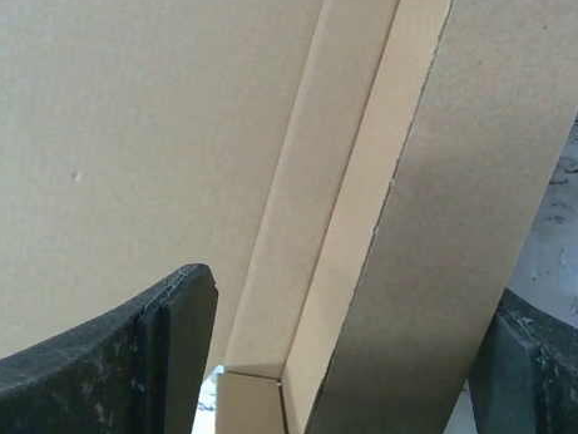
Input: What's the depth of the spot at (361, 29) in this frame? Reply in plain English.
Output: The camera is 207 millimetres from the spot at (361, 29).
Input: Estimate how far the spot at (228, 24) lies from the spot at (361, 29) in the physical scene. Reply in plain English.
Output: Straight line: 50 millimetres.
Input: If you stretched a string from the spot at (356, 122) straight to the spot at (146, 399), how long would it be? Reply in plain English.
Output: approx 144 millimetres
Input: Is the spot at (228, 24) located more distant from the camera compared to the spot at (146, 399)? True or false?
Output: True.
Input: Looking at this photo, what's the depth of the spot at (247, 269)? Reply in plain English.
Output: Roughly 235 millimetres from the viewpoint.
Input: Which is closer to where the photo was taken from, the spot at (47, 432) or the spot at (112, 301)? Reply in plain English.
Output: Going with the spot at (47, 432).
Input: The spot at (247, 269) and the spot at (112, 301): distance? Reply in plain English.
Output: Just about 56 millimetres.
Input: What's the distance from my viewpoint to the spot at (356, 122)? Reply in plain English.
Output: 218 millimetres from the camera.
